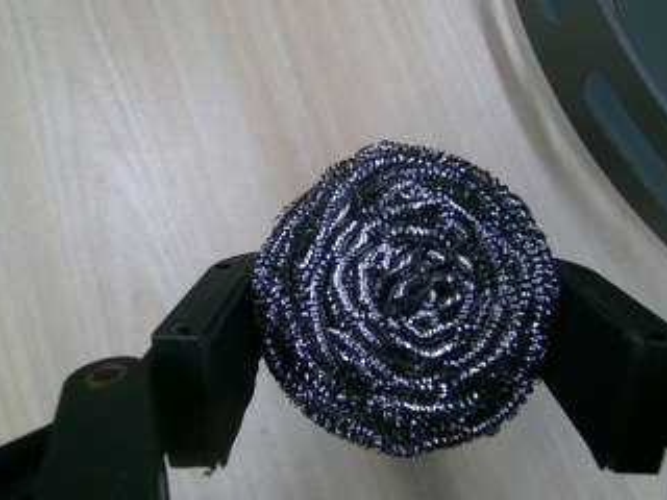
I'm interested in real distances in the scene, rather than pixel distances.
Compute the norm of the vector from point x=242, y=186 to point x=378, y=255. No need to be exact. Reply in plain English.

A string stretched from point x=242, y=186 to point x=378, y=255 would measure 10 centimetres.

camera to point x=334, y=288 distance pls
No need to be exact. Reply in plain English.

The camera's distance to point x=334, y=288 comes out to 8 centimetres.

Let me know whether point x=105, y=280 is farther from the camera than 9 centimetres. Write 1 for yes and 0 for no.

1

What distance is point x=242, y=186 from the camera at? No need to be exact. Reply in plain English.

The distance from the camera to point x=242, y=186 is 17 centimetres.

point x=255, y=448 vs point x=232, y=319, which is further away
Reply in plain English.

Between point x=255, y=448 and point x=232, y=319, the one lying at greater depth is point x=255, y=448.

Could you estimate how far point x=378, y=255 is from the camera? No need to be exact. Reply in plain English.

Seen from the camera, point x=378, y=255 lies at a depth of 8 centimetres.

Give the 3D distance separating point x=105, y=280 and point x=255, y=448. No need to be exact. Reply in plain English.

Point x=255, y=448 lies at a distance from point x=105, y=280 of about 8 centimetres.

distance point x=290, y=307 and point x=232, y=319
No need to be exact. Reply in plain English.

Point x=232, y=319 lies at a distance from point x=290, y=307 of about 1 centimetre.

